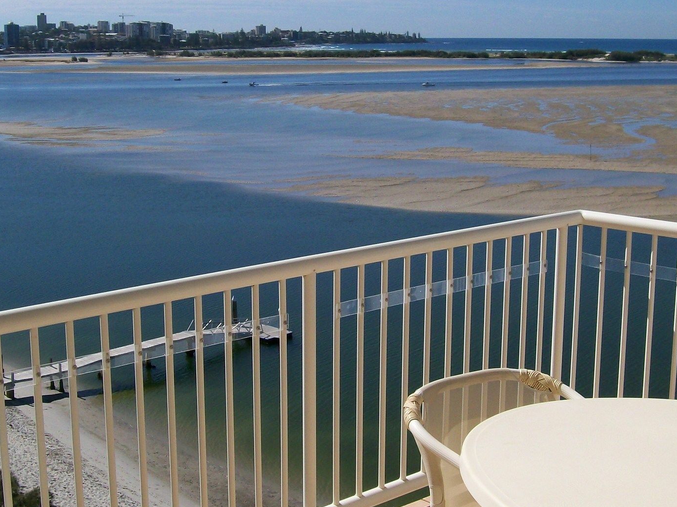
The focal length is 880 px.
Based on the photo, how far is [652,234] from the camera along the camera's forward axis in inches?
130

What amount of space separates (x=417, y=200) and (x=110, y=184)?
30.0ft

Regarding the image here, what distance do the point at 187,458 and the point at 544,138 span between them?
936 inches

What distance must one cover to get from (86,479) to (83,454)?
0.56 metres

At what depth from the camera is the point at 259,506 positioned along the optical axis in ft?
9.19

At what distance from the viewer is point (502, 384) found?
2.31 meters

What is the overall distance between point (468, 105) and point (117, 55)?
4668 centimetres

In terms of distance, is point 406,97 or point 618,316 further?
point 406,97

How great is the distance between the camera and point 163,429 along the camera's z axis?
30.7 feet

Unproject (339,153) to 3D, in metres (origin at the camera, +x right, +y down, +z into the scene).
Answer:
(0.03, -3.13, 27.56)

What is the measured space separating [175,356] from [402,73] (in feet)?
182

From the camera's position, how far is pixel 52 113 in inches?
1654

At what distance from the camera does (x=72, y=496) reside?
7.72m

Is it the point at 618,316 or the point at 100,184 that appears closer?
the point at 618,316

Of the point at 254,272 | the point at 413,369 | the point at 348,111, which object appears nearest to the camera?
the point at 254,272

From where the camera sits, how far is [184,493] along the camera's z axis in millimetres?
7944

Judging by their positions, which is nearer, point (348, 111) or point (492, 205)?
point (492, 205)

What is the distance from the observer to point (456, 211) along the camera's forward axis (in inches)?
780

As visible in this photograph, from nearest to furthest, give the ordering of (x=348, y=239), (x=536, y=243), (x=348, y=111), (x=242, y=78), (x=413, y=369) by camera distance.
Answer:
(x=413, y=369) < (x=536, y=243) < (x=348, y=239) < (x=348, y=111) < (x=242, y=78)

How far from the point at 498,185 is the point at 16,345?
13.2 metres

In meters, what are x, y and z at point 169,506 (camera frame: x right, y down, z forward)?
(-1.46, 2.19, 7.51)

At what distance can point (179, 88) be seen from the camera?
56.0 metres

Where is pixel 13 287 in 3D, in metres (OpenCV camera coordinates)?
(-6.17, 0.65, 16.50)
